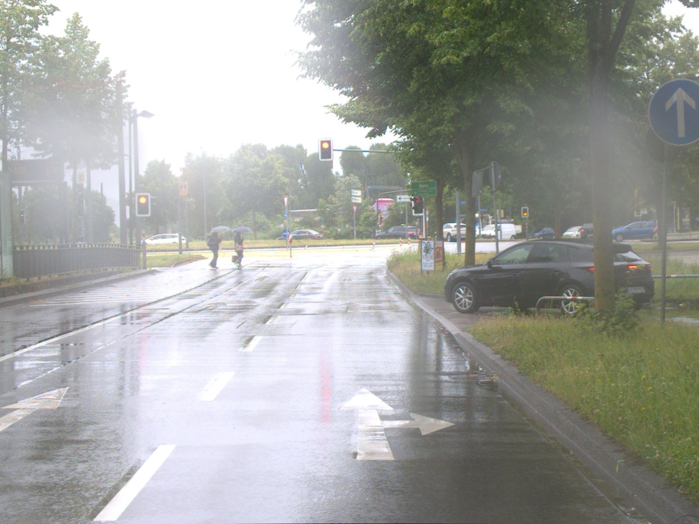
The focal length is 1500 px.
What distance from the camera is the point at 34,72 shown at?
39364 mm

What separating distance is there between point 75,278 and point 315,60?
9573 mm

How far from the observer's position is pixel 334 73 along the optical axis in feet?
125

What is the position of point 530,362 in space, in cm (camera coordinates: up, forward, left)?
(-111, 1658, -200)

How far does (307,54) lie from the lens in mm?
39781

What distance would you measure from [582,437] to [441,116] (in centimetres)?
2706

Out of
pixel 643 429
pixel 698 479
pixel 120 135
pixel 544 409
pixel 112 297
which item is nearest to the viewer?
pixel 698 479

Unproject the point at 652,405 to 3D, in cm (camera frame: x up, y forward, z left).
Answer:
(-110, 1156, -234)

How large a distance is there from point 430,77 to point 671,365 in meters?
23.2

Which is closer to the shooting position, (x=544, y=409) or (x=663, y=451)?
(x=663, y=451)

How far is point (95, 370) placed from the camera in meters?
62.5

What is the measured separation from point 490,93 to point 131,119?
15.4 m

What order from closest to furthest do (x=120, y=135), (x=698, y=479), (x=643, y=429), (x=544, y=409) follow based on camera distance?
(x=698, y=479) < (x=643, y=429) < (x=544, y=409) < (x=120, y=135)

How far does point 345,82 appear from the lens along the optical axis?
125 feet

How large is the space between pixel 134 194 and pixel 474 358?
4419 centimetres

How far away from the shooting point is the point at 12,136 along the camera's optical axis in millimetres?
38546

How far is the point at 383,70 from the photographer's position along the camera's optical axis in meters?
39.3

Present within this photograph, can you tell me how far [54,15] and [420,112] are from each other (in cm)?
946

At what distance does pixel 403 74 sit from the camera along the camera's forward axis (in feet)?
127

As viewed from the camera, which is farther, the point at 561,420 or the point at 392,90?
the point at 392,90

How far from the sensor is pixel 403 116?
127 feet

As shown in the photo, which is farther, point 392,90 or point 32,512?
point 392,90

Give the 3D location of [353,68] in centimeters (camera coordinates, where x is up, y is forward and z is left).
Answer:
(488, 3805, -10)
